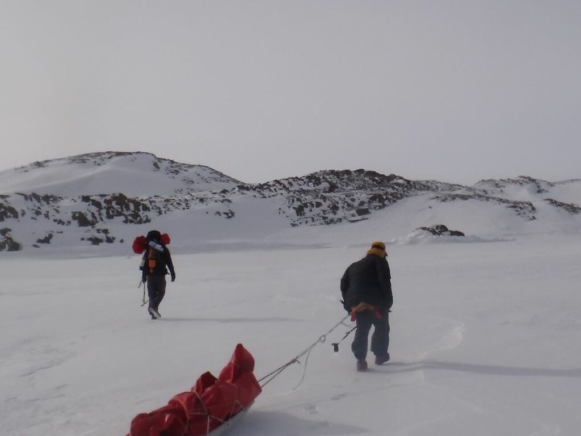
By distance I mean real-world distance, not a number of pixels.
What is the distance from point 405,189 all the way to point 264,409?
55686mm

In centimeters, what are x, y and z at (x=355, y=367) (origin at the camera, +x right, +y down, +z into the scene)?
(72, 166, 662)

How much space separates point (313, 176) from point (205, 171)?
60.1 feet

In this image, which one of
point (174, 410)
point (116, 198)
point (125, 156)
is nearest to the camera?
point (174, 410)

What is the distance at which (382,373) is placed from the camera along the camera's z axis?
6.23 metres

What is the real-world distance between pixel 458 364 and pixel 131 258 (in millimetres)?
23877

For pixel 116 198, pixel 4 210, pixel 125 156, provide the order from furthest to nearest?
pixel 125 156, pixel 116 198, pixel 4 210

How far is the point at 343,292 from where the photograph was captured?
7088 millimetres

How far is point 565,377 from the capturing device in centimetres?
571

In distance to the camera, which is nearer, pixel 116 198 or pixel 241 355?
pixel 241 355

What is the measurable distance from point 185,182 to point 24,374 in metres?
57.9

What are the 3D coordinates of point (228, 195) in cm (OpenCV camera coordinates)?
(-510, -184, 4900)

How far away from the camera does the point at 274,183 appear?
56.1 meters

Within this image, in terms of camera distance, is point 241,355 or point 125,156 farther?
point 125,156

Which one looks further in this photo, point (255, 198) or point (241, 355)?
point (255, 198)

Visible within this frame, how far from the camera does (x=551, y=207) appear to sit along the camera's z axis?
52482mm

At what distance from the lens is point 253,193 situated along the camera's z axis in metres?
49.8

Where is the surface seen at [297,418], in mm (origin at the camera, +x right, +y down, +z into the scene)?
(60, 1682, 4992)

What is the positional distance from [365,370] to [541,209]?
161 feet

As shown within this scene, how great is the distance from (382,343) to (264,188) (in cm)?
4623

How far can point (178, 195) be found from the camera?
51.7m

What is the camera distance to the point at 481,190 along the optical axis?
76.7 m

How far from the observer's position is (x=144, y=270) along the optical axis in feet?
36.0
